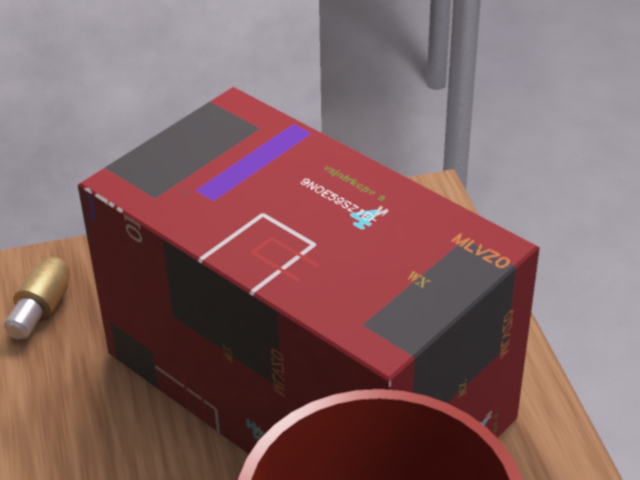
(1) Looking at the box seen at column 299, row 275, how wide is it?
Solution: 4.1 inches
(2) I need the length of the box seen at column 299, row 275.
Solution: 6.4 inches
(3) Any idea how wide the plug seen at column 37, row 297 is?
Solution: 0.6 inches
